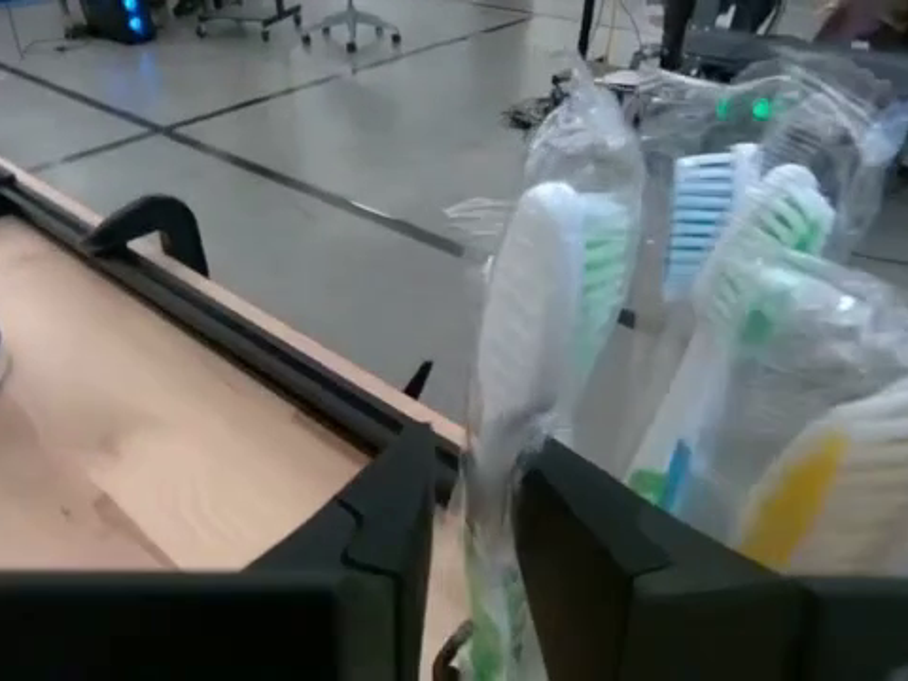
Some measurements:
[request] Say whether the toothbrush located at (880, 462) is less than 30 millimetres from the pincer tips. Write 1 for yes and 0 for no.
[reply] 0
